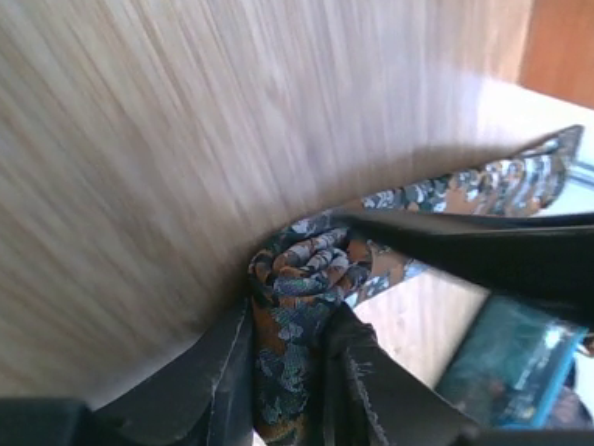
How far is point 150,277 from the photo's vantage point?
11.5cm

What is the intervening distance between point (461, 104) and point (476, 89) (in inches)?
0.64

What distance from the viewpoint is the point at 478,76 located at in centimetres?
24.9

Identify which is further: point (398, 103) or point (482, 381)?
point (482, 381)

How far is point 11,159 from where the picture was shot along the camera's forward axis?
0.259 ft

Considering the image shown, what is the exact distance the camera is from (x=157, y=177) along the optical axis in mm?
105

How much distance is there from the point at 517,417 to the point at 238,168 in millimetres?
431

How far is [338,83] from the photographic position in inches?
5.80

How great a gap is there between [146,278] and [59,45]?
4.9 cm

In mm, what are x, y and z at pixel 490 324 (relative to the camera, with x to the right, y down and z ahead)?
(169, 88, 528)

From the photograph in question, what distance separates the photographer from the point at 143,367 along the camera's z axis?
12.5 centimetres

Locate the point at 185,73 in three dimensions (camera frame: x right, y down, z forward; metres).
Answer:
(-0.018, -0.024, 0.100)

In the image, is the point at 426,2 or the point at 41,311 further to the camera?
the point at 426,2

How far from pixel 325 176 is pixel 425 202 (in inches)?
2.63

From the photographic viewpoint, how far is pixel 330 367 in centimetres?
10.3

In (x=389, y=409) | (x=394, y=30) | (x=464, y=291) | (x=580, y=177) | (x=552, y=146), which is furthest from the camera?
(x=580, y=177)

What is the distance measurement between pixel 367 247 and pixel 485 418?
39.0 centimetres

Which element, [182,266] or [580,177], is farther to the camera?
[580,177]

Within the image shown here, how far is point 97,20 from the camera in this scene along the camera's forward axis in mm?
82

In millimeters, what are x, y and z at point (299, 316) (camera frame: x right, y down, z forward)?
(0, 19, 126)

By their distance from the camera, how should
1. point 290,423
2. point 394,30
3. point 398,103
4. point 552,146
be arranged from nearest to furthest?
point 290,423, point 394,30, point 398,103, point 552,146

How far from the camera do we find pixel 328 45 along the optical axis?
0.448 ft

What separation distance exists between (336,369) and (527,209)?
323 mm
